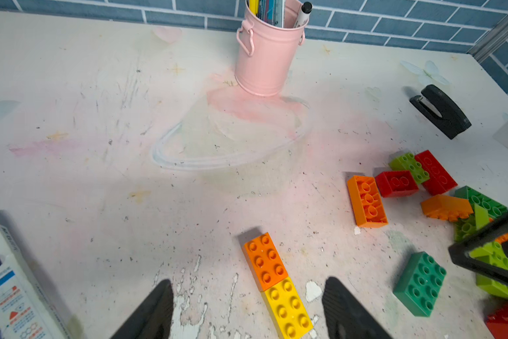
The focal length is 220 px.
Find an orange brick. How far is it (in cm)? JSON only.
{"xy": [267, 268], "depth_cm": 24.0}
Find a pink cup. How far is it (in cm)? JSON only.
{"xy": [269, 43], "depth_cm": 31.2}
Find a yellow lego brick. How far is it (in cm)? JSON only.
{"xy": [289, 315], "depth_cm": 22.3}
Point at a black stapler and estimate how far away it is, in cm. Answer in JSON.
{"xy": [451, 121], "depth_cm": 41.0}
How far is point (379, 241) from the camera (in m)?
0.298
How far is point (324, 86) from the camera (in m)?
0.431
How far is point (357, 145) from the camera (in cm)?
37.3
